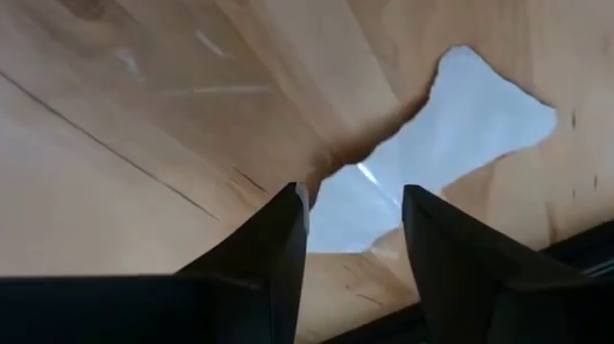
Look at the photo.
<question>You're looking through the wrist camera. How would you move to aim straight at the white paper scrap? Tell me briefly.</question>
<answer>Shift it 0.046 meters to the right and 0.014 meters up.</answer>
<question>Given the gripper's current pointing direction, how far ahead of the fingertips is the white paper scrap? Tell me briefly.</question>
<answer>Close to 0.035 meters.</answer>
